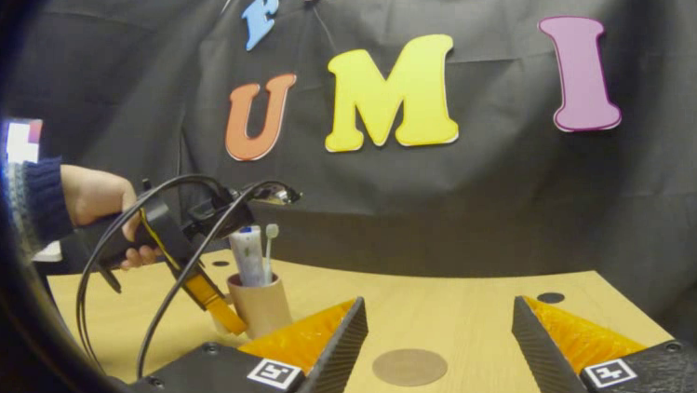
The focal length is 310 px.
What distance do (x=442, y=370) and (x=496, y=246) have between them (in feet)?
1.27

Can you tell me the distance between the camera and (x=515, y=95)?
1.695 feet

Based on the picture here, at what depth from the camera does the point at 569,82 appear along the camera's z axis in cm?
43.2

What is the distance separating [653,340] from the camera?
0.19 metres

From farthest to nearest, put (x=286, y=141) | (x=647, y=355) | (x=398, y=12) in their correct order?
1. (x=286, y=141)
2. (x=398, y=12)
3. (x=647, y=355)

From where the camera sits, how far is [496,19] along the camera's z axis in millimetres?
538

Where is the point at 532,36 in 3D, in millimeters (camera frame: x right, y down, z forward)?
(388, -411, 481)

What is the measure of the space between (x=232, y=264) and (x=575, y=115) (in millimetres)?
1010

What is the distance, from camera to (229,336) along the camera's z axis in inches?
16.12

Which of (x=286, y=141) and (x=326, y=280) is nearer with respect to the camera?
(x=326, y=280)

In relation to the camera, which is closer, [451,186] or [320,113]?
[451,186]

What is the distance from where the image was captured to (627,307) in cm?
29.0

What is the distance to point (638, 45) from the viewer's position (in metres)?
0.33

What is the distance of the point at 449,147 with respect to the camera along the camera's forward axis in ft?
2.03

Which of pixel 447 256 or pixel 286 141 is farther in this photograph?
pixel 286 141

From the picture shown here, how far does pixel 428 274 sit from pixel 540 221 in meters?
0.30

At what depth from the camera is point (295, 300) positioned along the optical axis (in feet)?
1.92

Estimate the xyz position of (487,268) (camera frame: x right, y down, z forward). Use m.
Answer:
(0.307, 0.198, 0.617)

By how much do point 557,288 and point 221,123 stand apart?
1196 mm

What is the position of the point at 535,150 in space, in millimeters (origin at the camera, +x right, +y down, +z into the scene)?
(373, -103, 507)

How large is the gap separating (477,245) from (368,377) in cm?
43.3

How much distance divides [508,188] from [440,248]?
224 millimetres

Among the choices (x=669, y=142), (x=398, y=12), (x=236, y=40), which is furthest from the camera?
(x=236, y=40)
